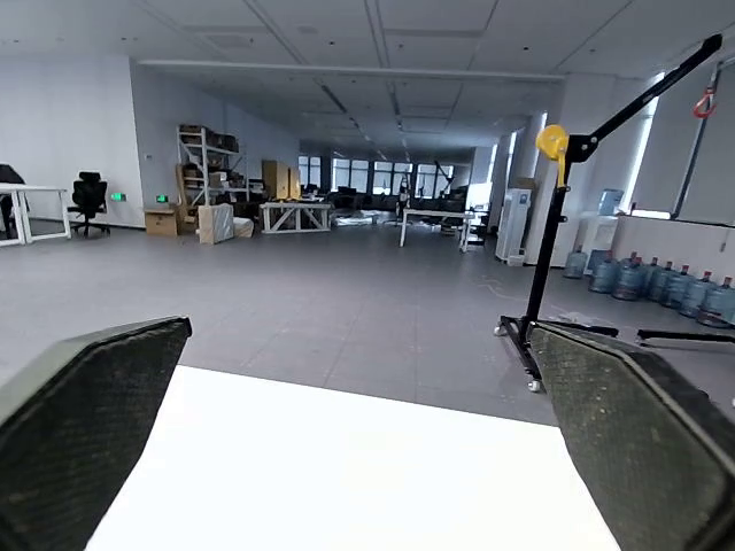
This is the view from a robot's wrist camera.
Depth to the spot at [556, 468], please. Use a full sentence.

From the viewpoint of this photo, the spot at [556, 468] is 37.5 cm away.

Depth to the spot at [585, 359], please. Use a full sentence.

From the viewpoint of this photo, the spot at [585, 359] is 7.4 cm away.

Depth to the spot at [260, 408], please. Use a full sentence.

From the viewpoint of this photo, the spot at [260, 408] is 43.5 cm away.

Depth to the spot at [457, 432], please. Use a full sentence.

From the viewpoint of this photo, the spot at [457, 432] is 41.8 cm away.

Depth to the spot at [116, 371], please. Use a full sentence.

From the viewpoint of this photo, the spot at [116, 371] is 6.9 cm away.

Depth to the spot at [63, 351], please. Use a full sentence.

From the viewpoint of this photo, the spot at [63, 351] is 6.2 cm away.

